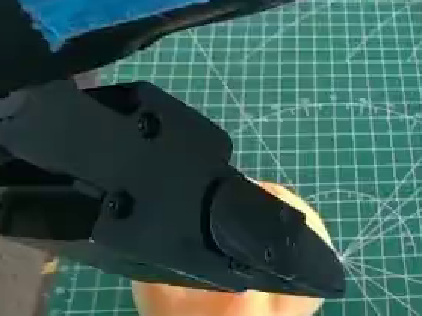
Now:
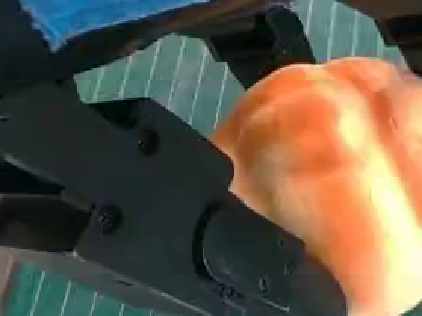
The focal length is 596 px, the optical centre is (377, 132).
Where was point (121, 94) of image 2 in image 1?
hidden
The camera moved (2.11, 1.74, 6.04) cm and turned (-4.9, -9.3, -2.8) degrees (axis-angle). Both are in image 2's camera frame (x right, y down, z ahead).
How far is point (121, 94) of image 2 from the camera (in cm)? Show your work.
Match in image 1: hidden, so can't triangulate
Estimated depth ≈ 22.8 cm
